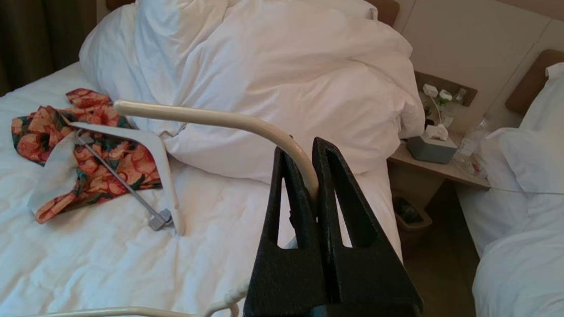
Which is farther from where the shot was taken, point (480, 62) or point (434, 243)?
point (434, 243)

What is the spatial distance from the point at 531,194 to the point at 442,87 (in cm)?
65.3

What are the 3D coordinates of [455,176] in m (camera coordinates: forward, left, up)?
(1.319, -0.709, -0.072)

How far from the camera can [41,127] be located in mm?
785

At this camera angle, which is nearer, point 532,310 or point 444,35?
point 532,310

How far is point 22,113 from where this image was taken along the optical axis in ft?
2.89

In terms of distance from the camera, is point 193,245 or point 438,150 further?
point 438,150

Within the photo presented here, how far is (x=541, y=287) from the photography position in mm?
796

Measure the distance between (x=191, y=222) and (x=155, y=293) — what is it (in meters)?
0.18

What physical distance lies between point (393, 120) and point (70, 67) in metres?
1.10

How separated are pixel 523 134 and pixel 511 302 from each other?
2.367 feet

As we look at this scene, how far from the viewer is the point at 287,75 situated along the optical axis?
0.83m

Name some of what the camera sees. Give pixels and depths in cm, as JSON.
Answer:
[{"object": "nightstand", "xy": [438, 168], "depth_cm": 134.1}]

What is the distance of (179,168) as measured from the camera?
86.0cm

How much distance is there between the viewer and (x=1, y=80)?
1526 millimetres

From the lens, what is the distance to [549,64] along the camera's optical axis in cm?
141.1

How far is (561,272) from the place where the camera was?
31.28 inches

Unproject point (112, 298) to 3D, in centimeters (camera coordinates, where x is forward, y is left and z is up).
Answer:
(55.9, 29.4, -24.3)
